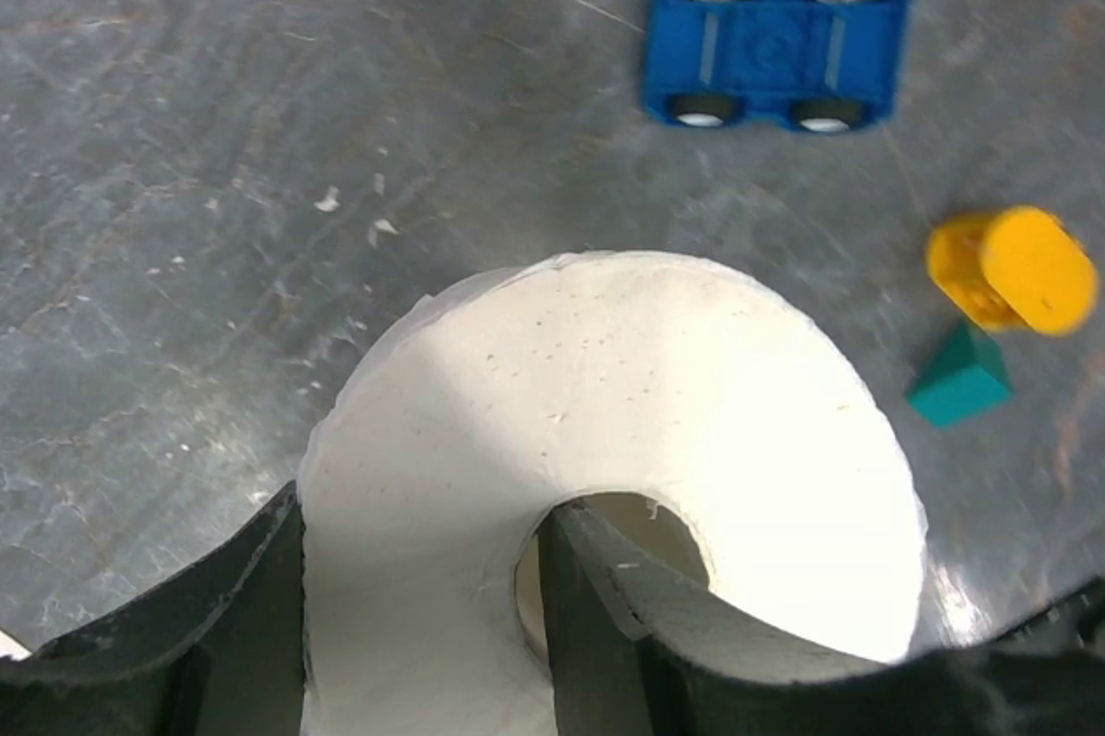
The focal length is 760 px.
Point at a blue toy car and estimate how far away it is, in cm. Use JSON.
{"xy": [771, 48], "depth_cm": 30.0}
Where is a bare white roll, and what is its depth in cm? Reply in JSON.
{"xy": [597, 371], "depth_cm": 12.2}
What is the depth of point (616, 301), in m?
0.120
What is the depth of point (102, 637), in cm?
7.5
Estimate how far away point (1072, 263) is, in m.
0.328
